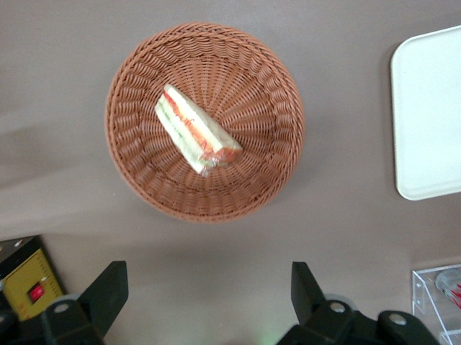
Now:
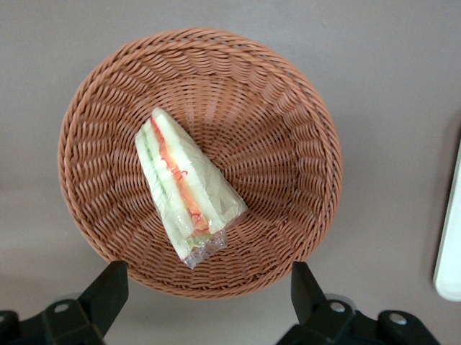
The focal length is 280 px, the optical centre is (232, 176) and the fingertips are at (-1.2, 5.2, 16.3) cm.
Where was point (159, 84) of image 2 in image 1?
[165, 69]
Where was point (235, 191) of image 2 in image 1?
[232, 137]
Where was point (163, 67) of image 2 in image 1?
[166, 55]
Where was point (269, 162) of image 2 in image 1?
[252, 112]
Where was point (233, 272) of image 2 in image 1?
[240, 200]
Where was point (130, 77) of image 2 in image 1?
[145, 66]
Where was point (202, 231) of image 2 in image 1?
[209, 153]
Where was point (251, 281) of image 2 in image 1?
[254, 201]
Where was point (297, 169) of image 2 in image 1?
[274, 114]
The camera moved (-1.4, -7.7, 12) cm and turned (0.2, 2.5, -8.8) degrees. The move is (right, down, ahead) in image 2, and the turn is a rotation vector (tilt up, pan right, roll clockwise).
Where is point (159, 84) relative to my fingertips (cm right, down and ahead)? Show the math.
In image 1: (165, 69)
Lens distortion: small
Without the rotation = (165, 69) rotated by (-0.2, -2.5, 8.8) degrees = (169, 59)
Disparity in y = 59 - 84 = -25 px
Pixels from centre = 59 - 176 = -117 px
Depth = (focal length * move down - pixels from centre * move ahead) / disparity = (280 * (-7.7) - (-117) * 12) / (-25) = (-2156 - (-1404)) / (-25) = -752 / (-25) = 30.1 cm
Right of the camera = (x - centre x) * depth / focal length = (159 - 232) * 30.1 / 280 = -7.8 cm
Down from the camera = (y - centre y) * depth / focal length = (84 - 176) * 30.1 / 280 = -9.9 cm
Offset = (right, down, depth) - fingertips = (-7.8, -9.9, 30.1) - (-1.2, 5.2, 16.3) = (-6.6, -15.1, 13.8) cm
Would the fingertips close on that exact spot? no
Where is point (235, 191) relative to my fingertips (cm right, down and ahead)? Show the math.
In image 1: (232, 137)
Lens distortion: small
Without the rotation = (232, 137) rotated by (-0.2, -2.5, 8.8) degrees = (226, 137)
Disparity in y = 137 - 191 = -54 px
Pixels from centre = 137 - 176 = -39 px
Depth = (focal length * move down - pixels from centre * move ahead) / disparity = (280 * (-7.7) - (-39) * 12) / (-54) = (-2156 - (-468)) / (-54) = -1688 / (-54) = 31.3 cm
Right of the camera = (x - centre x) * depth / focal length = (235 - 232) * 31.3 / 280 = 0.3 cm
Down from the camera = (y - centre y) * depth / focal length = (191 - 176) * 31.3 / 280 = 1.7 cm
Offset = (right, down, depth) - fingertips = (0.3, 1.7, 31.3) - (-1.2, 5.2, 16.3) = (1.5, -3.5, 15.0) cm
Would the fingertips close on that exact spot? no
